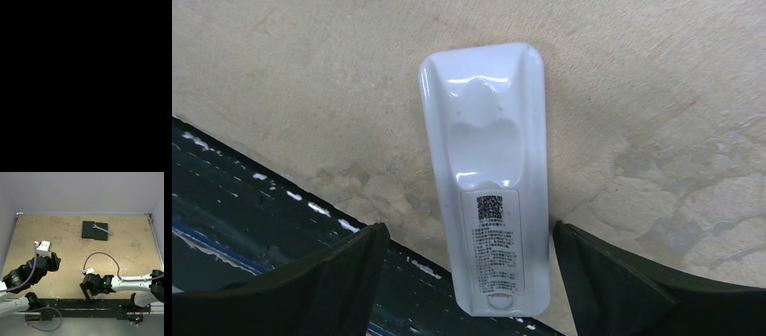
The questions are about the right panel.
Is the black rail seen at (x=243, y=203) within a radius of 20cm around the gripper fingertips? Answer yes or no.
yes
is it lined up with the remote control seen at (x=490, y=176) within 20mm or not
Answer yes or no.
no
